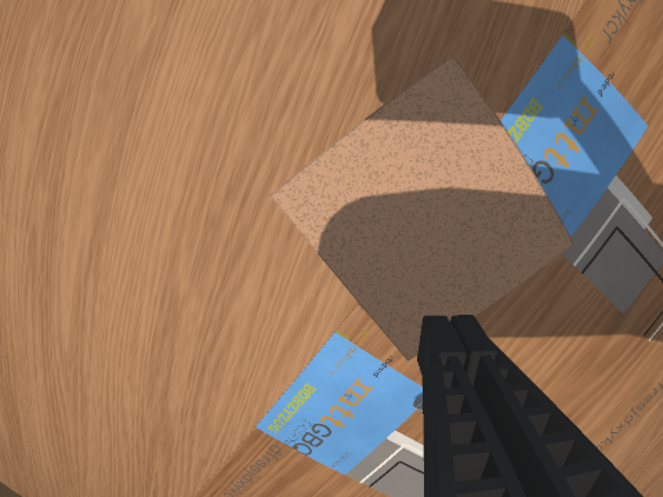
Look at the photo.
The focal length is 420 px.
Prompt: How far off is the box located at <426, 207> from whoever took this picture in meters? Just the number.
Response: 0.136

Prompt: What is the depth value of the spot at pixel <560, 170> in meters? Just the number.
Response: 0.194

Prompt: distance from camera to the spot at pixel <539, 287> in meters? Just the number.
Response: 0.214

Prompt: how far is it the box located at <426, 207> to the spot at pixel <50, 170>
Give it in meters. Just the number.
Response: 0.227

